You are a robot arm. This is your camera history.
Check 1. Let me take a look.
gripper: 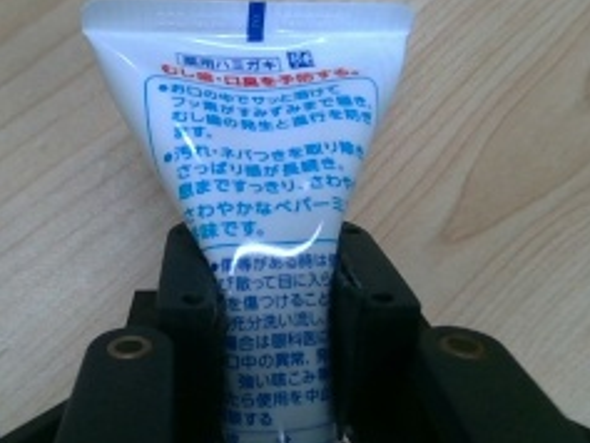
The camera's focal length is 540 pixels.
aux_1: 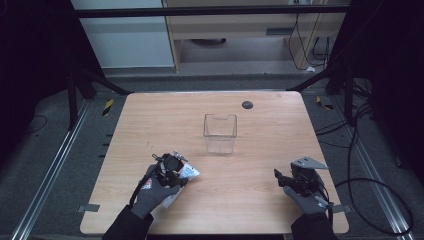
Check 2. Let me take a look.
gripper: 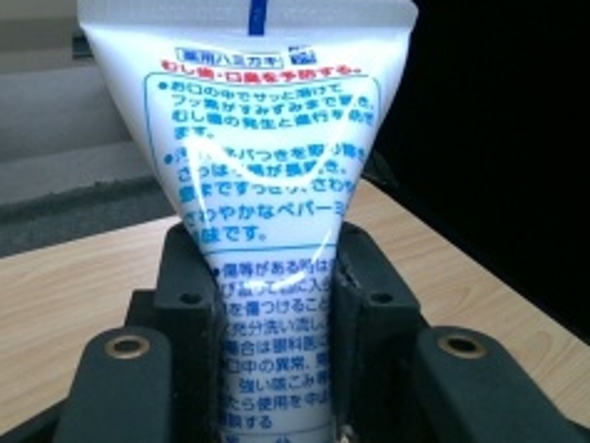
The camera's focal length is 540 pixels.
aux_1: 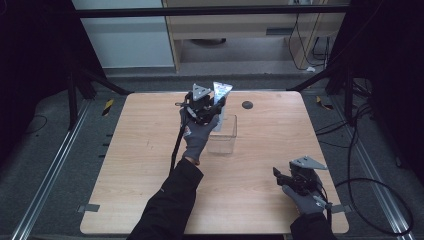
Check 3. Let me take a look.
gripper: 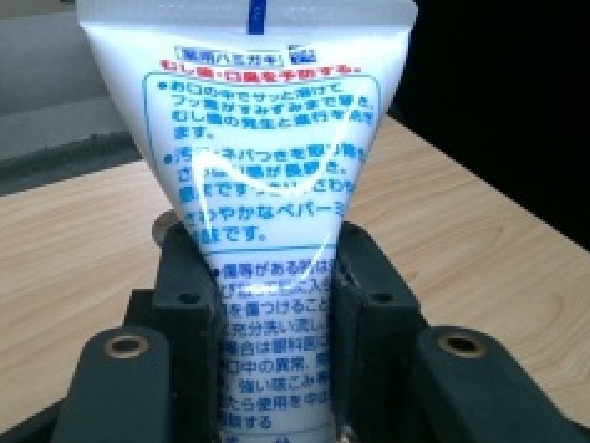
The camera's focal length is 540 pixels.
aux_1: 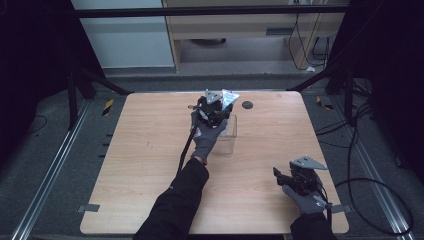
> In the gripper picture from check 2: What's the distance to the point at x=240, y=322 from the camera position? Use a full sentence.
From the lens, the point at x=240, y=322 is about 86 mm away.
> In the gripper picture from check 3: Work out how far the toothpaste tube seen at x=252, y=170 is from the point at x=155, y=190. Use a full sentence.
The segment joining the toothpaste tube seen at x=252, y=170 and the point at x=155, y=190 has a length of 295 mm.
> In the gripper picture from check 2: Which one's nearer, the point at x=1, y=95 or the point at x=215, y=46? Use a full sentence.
Of the point at x=1, y=95 and the point at x=215, y=46, the camera is closer to the point at x=215, y=46.
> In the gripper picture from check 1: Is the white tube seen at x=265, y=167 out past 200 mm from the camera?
No
